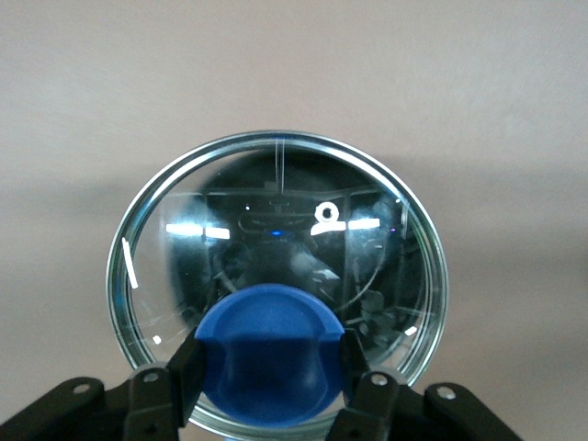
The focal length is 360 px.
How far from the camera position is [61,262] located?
1.044ft

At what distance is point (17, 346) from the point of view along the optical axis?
1.109 ft

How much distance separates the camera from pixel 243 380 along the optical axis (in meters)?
0.13

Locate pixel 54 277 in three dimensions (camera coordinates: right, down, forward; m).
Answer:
(-0.221, 0.049, 0.322)

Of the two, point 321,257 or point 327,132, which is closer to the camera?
point 321,257

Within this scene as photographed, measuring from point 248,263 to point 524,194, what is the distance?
0.25m

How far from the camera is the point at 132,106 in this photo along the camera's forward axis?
0.943 ft

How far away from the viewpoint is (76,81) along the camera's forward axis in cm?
28.4

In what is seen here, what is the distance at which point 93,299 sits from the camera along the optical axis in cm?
32.6

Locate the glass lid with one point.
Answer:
[277, 221]

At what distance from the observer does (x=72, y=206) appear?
307mm

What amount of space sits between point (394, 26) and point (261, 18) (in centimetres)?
10.3

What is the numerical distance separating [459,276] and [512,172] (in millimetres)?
98

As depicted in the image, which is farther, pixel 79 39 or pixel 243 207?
pixel 79 39

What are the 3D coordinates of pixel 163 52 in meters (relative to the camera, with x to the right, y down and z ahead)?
(-0.104, -0.135, 0.278)

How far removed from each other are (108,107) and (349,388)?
0.28 metres

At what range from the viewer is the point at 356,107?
0.29m

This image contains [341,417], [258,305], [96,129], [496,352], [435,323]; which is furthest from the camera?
[496,352]
